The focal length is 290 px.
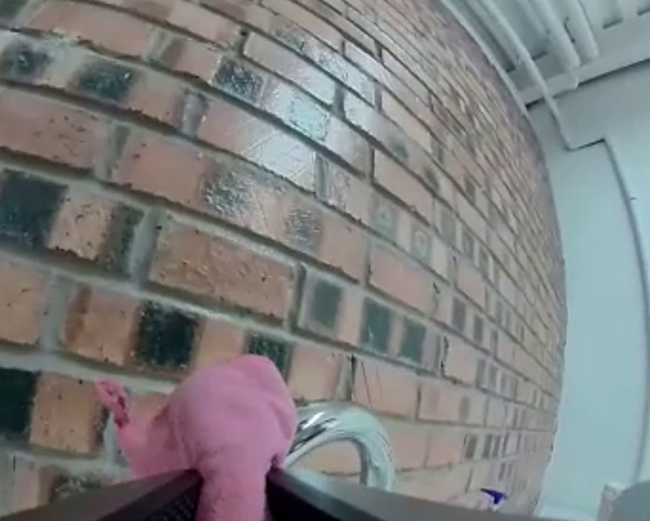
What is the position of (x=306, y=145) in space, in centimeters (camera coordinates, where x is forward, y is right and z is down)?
(28.3, -1.3, -11.0)

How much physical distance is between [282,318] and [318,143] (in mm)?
178

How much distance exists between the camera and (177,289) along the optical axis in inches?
6.81

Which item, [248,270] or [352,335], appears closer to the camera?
[248,270]

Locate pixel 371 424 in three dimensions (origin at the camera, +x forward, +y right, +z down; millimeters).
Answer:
(148, 31, 88)

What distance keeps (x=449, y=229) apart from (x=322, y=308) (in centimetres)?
27.8

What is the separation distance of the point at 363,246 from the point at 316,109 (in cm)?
15.0

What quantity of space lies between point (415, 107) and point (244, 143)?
342 mm

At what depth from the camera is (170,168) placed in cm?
18.9

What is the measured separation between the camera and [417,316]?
1.134 feet

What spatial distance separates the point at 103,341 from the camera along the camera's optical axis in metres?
0.133

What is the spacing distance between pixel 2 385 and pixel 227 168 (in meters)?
0.221

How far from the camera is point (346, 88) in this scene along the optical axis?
35.6 centimetres

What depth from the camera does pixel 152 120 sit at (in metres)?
0.189

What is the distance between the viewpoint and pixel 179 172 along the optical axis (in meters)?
0.194

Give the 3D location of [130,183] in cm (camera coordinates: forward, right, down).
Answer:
(16.8, -12.6, -6.0)

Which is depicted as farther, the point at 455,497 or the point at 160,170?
the point at 455,497

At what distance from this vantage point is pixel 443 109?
551mm

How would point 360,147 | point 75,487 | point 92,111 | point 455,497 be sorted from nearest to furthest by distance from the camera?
point 75,487 → point 92,111 → point 360,147 → point 455,497

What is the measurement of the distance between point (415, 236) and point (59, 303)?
367mm

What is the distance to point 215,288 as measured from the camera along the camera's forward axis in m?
0.191

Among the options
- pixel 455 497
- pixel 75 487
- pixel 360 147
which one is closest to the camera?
pixel 75 487

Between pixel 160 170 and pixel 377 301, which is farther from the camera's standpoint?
pixel 377 301
